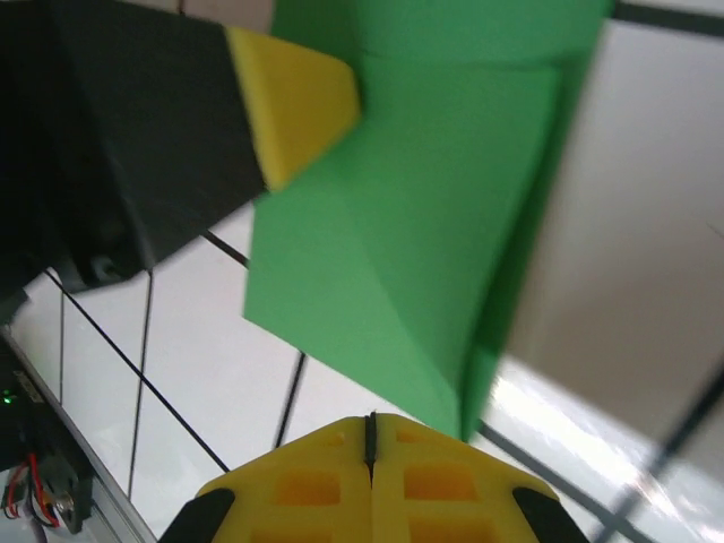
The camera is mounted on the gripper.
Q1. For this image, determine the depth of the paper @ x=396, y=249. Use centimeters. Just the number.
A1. 12.8

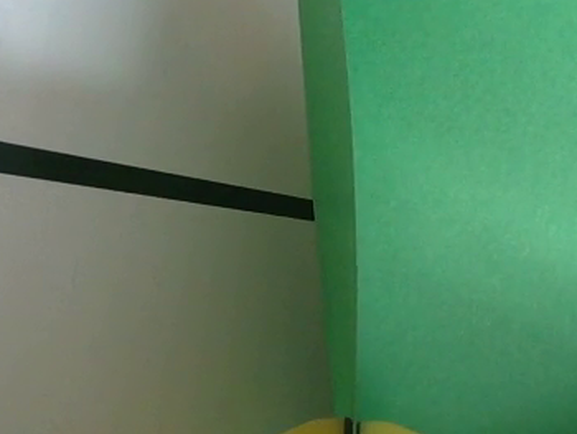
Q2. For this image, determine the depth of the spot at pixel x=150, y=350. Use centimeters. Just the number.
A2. 10.0

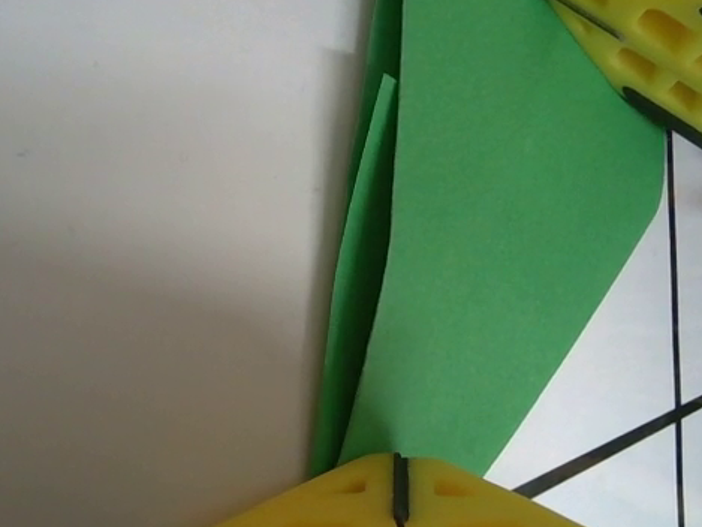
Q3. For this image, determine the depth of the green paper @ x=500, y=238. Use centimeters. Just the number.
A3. 11.3

